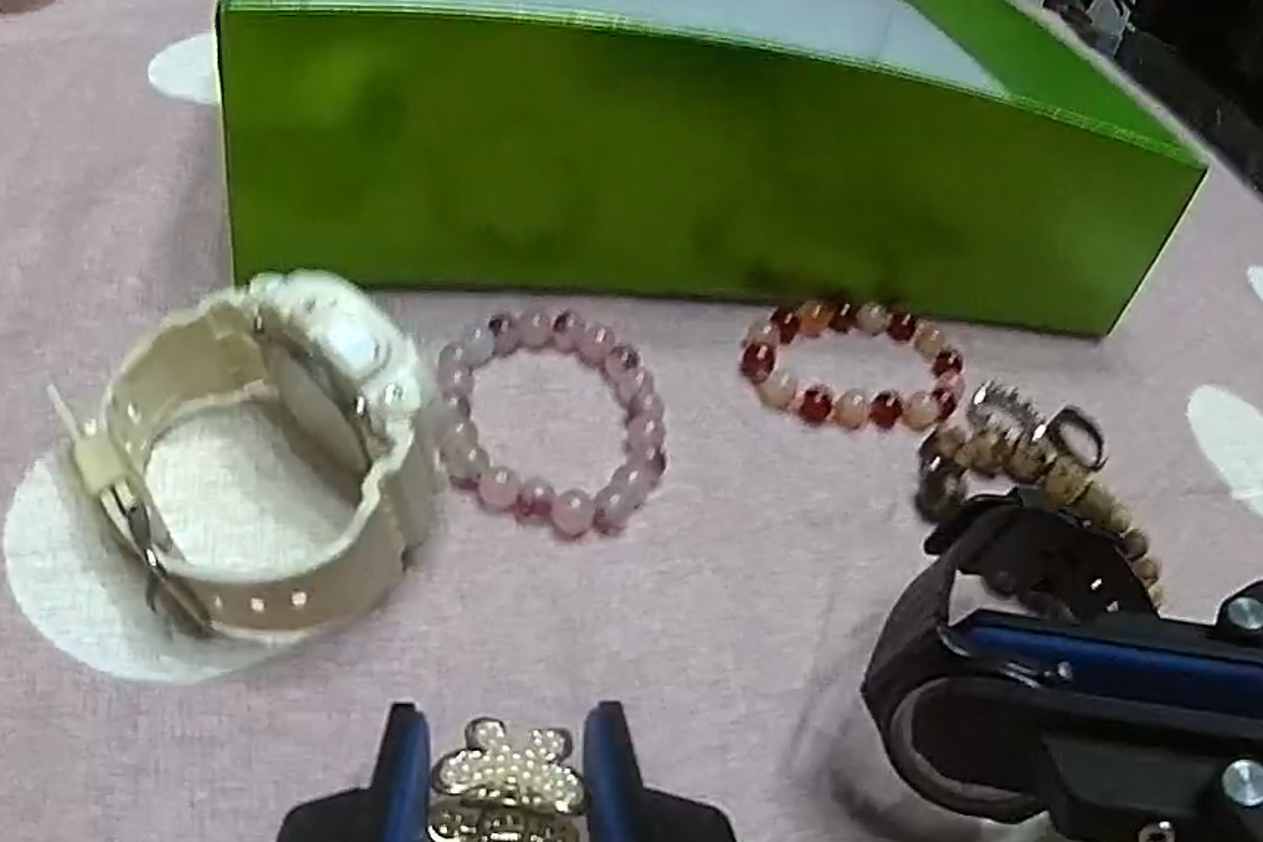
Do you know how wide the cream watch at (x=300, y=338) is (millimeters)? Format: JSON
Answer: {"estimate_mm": 58}
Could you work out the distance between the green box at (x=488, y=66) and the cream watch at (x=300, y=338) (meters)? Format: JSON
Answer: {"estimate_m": 0.072}
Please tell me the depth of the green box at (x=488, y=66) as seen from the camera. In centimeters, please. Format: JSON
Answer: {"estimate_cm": 16.9}
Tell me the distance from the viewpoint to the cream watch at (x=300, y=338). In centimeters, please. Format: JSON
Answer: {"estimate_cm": 14.6}
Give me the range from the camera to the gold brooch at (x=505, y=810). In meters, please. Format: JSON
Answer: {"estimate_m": 0.117}
